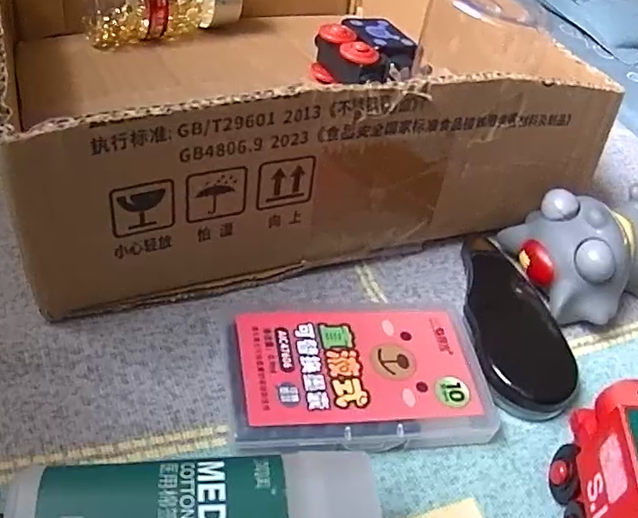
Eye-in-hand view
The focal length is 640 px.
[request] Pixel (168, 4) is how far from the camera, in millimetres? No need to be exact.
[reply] 351 mm from the camera.
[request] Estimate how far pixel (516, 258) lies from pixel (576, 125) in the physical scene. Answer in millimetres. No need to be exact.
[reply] About 64 mm apart.
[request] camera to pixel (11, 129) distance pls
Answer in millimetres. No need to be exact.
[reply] I'd estimate 162 mm.
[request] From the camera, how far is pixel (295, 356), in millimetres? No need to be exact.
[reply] The depth is 202 mm.
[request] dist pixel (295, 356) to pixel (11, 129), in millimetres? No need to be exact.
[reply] 110 mm
